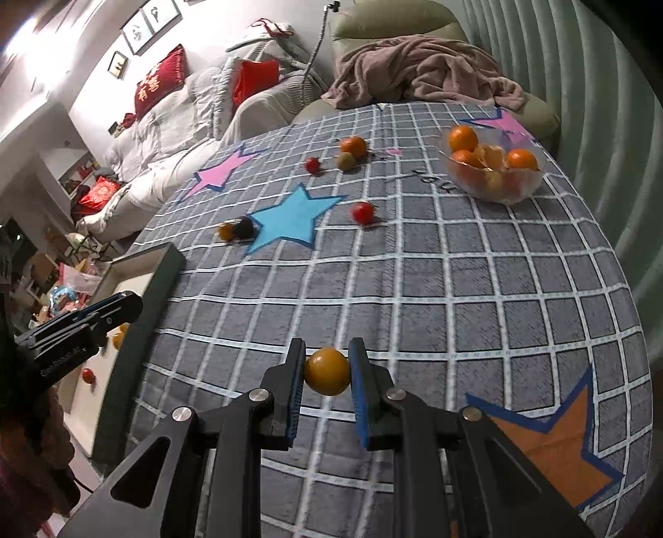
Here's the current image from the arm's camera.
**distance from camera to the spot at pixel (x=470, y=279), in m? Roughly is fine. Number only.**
0.17

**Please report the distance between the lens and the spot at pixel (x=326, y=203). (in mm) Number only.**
285

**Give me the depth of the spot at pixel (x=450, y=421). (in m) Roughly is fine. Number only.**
0.06

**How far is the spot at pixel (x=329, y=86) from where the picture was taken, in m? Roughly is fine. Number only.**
1.17

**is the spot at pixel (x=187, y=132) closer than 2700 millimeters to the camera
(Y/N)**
Y.

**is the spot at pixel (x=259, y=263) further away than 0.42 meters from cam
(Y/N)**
N.

